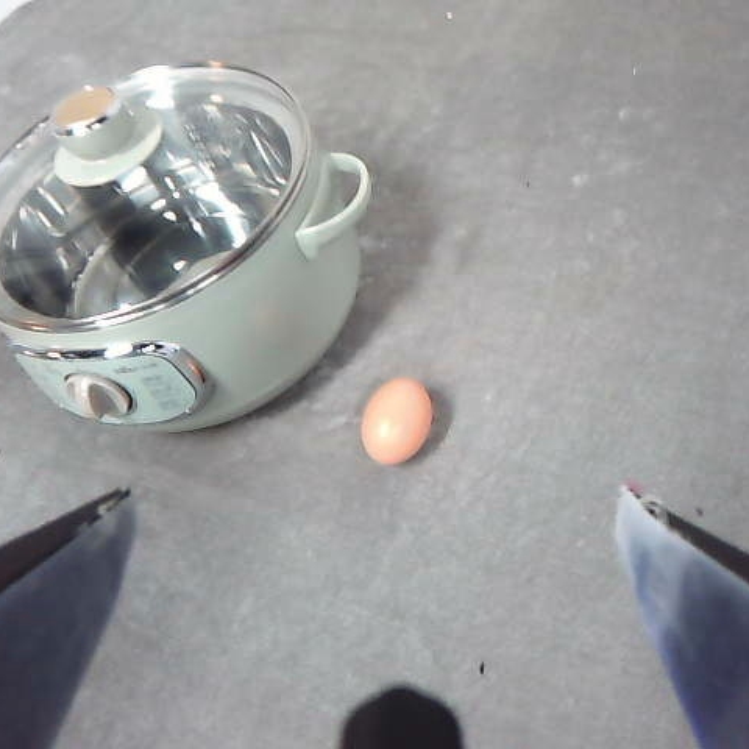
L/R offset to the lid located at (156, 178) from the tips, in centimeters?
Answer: 17.0cm left
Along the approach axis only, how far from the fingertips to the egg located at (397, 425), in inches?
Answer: 10.7in
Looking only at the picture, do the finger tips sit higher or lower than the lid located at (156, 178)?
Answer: lower
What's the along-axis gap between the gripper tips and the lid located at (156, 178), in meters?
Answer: 0.414m
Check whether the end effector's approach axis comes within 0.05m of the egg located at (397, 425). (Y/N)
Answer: N
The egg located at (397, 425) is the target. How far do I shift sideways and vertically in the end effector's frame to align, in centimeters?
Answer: 0.3cm right and 11.2cm down
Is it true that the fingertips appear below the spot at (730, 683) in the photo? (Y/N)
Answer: N
